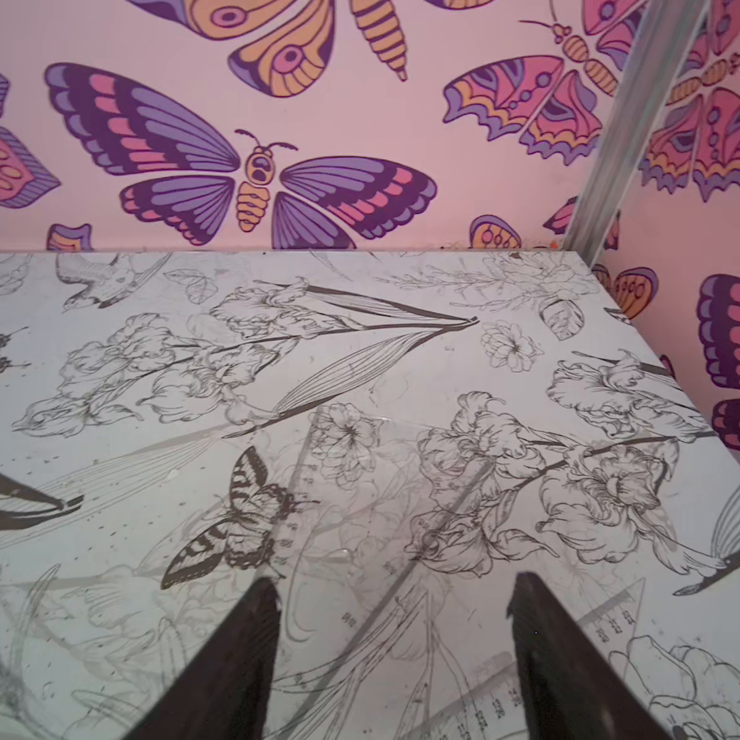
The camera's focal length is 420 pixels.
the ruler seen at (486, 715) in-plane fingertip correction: right: 0.043 meters; down: 0.143 meters
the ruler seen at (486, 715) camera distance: 0.199 meters
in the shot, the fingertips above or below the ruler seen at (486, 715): above
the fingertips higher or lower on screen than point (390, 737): higher
